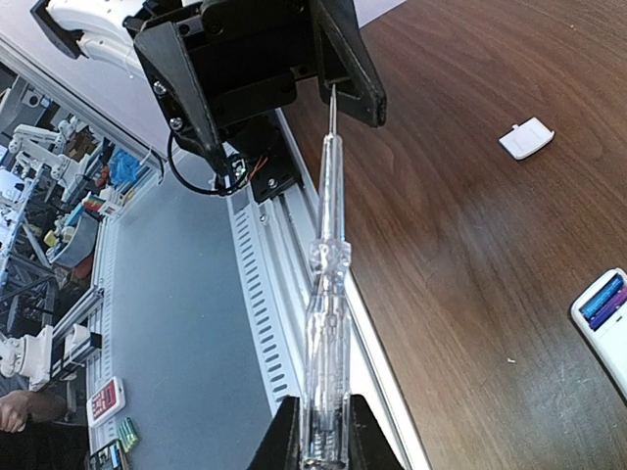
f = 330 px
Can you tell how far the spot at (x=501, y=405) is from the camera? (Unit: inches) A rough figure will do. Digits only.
8
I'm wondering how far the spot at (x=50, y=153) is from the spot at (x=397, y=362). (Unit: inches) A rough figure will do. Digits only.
51
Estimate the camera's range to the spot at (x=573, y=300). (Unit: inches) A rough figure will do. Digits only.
8
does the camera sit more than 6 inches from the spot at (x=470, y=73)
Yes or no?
yes
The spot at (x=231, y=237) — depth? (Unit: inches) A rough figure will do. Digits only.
17
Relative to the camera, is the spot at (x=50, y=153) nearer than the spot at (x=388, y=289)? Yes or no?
no
